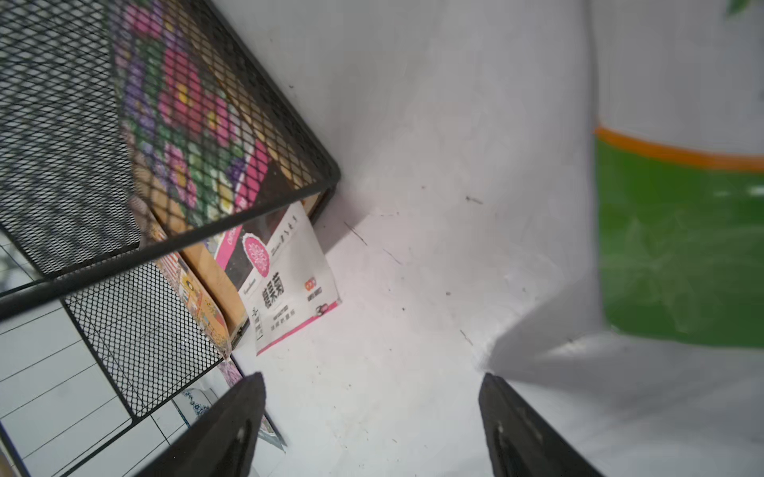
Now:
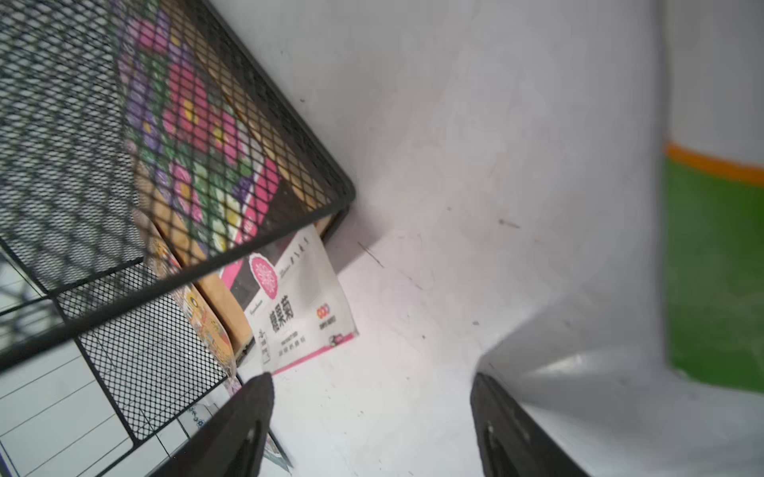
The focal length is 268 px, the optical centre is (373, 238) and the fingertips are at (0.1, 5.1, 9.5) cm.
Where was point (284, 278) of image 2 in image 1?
[275, 256]
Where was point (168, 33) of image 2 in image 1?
[163, 20]
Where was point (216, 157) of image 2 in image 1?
[209, 138]
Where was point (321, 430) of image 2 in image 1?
[312, 406]
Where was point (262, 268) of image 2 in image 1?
[255, 248]
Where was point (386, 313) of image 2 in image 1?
[370, 287]
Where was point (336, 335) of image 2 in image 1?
[322, 305]
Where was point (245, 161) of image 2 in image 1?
[237, 142]
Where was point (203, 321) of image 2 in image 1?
[198, 304]
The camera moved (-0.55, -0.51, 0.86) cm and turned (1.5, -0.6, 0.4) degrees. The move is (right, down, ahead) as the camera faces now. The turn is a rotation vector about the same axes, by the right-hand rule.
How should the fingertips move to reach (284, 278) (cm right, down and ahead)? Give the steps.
In image 1: (275, 256)
Lens distortion: small
Without the rotation = (275, 256) rotated by (-1.5, 0.6, -0.4) degrees = (278, 264)
Parallax in y = 264 - 278 = -14 px
Pixels from centre = 264 - 238 = 26 px
Depth = (focal length · move down - pixels from centre · move ahead) / parallax = (268 · (-0.51) - 26 · 0.86) / (-14) = (-136.68 - 22.36) / (-14) = -159.04 / (-14) = 11.4 cm
Right of the camera = (x - centre x) · depth / focal length = (284 - 373) · 11.4 / 268 = -3.8 cm
Down from the camera = (y - centre y) · depth / focal length = (278 - 238) · 11.4 / 268 = 1.7 cm
From the fingertips = (right, down, depth) - fingertips = (-3.8, 1.7, 11.4) - (0.1, 5.1, 9.5) = (-3.9, -3.4, 1.9) cm
Would closing now pinch that exact spot? no
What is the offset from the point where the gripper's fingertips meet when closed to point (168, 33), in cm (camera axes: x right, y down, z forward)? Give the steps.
In image 1: (163, 20)
Lens distortion: small
Without the rotation = (163, 20) rotated by (-1.5, 0.6, -0.4) degrees = (170, 34)
Parallax in x = 170 - 168 = 2 px, too small to triangulate
Estimated depth ≈ 11.3 cm
Right of the camera ≈ -8.7 cm
Down from the camera ≈ -8.1 cm
From the fingertips = (right, down, depth) - fingertips = (-8.7, -8.1, 11.3) - (0.1, 5.1, 9.5) = (-8.8, -13.2, 1.8) cm
Would closing now pinch that exact spot? no
